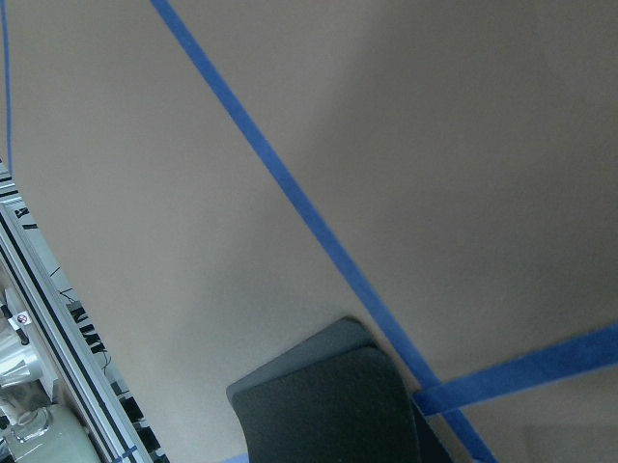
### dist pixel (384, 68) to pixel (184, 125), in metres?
0.130 meters

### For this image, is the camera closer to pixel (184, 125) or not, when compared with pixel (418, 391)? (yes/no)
no

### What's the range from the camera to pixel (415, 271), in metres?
0.160 meters

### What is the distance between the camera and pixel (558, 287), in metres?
0.126 meters

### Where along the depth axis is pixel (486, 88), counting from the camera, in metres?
0.122 meters

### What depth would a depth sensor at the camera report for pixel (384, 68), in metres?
0.141 meters

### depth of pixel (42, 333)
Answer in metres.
1.018 meters

